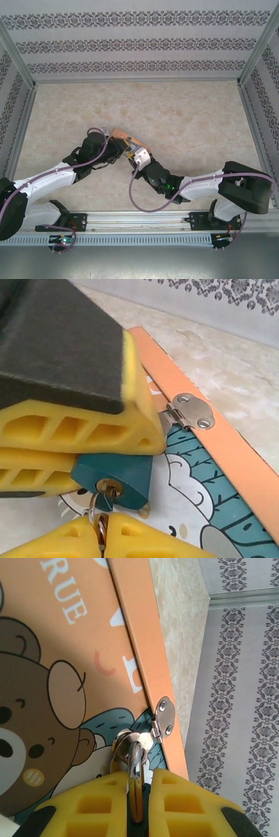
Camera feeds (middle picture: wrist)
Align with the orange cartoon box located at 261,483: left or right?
To line up with the orange cartoon box located at 261,483, the gripper must shift right.
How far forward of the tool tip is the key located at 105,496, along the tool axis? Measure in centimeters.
Looking down the gripper's axis, the fingertips are behind the key located at 105,496 by 0.9 cm.
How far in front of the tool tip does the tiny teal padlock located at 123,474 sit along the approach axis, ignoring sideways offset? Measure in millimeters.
Along the tool axis, the tiny teal padlock located at 123,474 sits beyond the tool tip by 10 mm.
